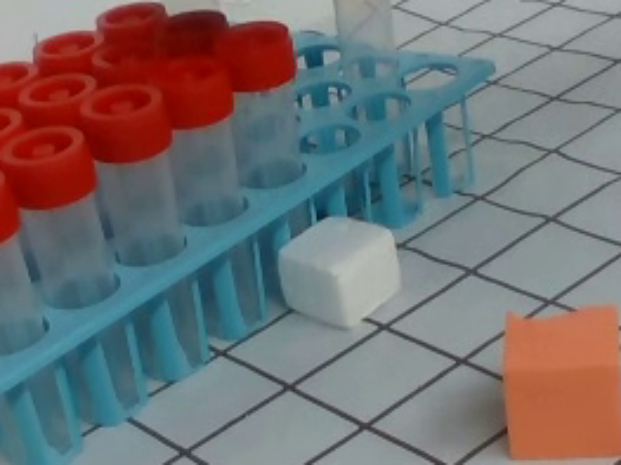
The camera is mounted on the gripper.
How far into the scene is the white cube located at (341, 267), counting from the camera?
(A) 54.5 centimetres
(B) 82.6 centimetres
(A) 54.5 centimetres
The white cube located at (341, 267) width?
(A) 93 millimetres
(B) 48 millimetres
(B) 48 millimetres
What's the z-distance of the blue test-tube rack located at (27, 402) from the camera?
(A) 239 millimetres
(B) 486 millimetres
(B) 486 millimetres
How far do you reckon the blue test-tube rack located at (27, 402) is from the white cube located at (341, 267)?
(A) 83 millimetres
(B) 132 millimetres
(B) 132 millimetres
